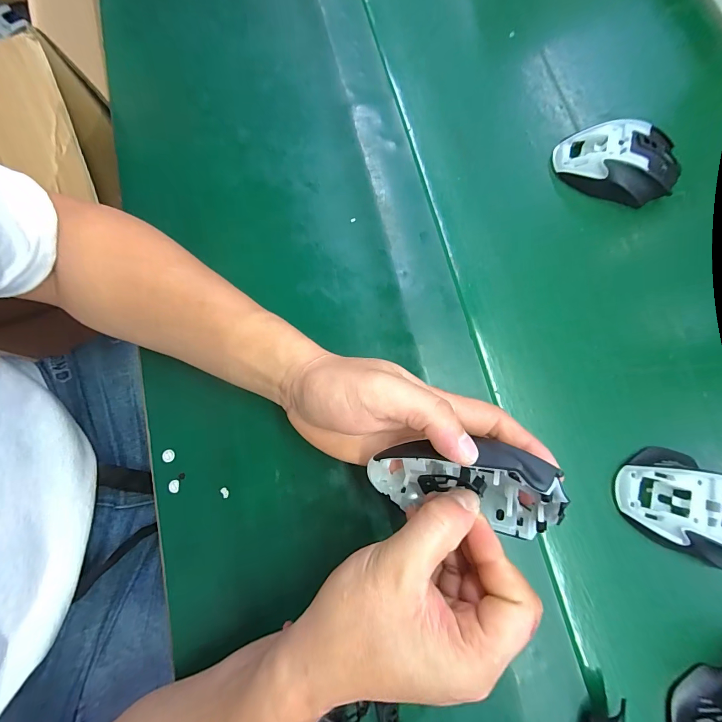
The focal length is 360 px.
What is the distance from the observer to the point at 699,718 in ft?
0.822

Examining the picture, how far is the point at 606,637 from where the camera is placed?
0.277 m

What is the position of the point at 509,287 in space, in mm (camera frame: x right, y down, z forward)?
(144, -71, 347)

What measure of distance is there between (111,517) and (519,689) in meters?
0.409

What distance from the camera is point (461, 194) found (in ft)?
1.209

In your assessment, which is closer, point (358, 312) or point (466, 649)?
point (466, 649)

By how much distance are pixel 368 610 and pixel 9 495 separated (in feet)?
0.962

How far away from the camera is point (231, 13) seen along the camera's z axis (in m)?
0.415

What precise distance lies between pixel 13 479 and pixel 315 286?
0.288 metres

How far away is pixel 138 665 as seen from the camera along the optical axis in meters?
0.336

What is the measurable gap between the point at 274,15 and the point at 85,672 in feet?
2.313

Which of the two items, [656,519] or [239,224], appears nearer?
[656,519]

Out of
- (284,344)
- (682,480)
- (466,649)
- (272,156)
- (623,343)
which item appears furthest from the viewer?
(272,156)

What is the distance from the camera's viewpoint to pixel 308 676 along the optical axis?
0.613 feet

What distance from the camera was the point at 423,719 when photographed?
264mm

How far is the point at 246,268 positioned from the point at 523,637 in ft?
1.104

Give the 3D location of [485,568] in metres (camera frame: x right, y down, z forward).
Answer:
(0.066, 0.111, 0.192)

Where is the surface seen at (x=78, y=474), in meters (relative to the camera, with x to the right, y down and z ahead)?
(-0.259, 0.103, 0.328)

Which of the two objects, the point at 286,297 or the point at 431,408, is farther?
the point at 286,297

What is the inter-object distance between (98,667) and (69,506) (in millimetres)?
157

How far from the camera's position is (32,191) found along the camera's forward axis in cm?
25.5

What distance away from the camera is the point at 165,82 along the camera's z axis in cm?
39.7

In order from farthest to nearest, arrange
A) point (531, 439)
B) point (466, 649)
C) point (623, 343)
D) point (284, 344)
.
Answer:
point (623, 343) → point (284, 344) → point (531, 439) → point (466, 649)
